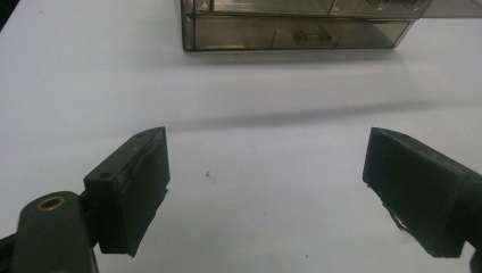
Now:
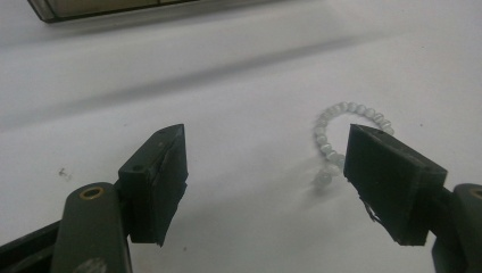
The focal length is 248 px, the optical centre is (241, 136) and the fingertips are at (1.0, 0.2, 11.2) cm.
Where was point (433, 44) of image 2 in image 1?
out of view
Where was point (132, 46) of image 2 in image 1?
[250, 80]
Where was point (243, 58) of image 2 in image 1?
[340, 105]
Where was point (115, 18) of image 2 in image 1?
[236, 55]
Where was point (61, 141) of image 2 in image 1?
[205, 149]
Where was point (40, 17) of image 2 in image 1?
[184, 46]
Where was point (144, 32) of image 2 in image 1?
[259, 70]
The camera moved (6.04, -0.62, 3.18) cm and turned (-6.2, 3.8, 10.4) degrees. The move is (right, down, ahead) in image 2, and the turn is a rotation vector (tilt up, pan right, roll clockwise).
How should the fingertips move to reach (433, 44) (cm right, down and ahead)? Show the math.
Match in image 1: out of view, so can't triangulate
Depth by eye ~ 20.8 cm
Right of the camera ~ 16.4 cm
Down from the camera ~ -7.8 cm
From the fingertips = (right, down, depth) - fingertips = (16.4, -7.8, 20.8) - (1.0, 0.2, 11.2) = (15.4, -8.0, 9.6) cm
If I closed now, would that point be between the fingertips? no
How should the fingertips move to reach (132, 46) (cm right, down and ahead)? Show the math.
Match in image 1: (250, 80)
Lens distortion: small
Without the rotation = (250, 80) rotated by (6.2, -3.8, -10.4) degrees = (221, 52)
Disparity in x = 221 - 132 = 89 px
Pixels from centre = 221 - 241 = -20 px
Depth = (focal length * move right - pixels from centre * move ahead) / disparity = (248 * 6.04 - (-20) * 3.18) / 89 = (1497.92 - (-63.6)) / 89 = 1561.52 / 89 = 17.5 cm
Right of the camera ~ -7.8 cm
Down from the camera ~ -6.5 cm
From the fingertips = (right, down, depth) - fingertips = (-7.8, -6.5, 17.5) - (1.0, 0.2, 11.2) = (-8.8, -6.7, 6.3) cm
If I closed now, would that point be between the fingertips? no
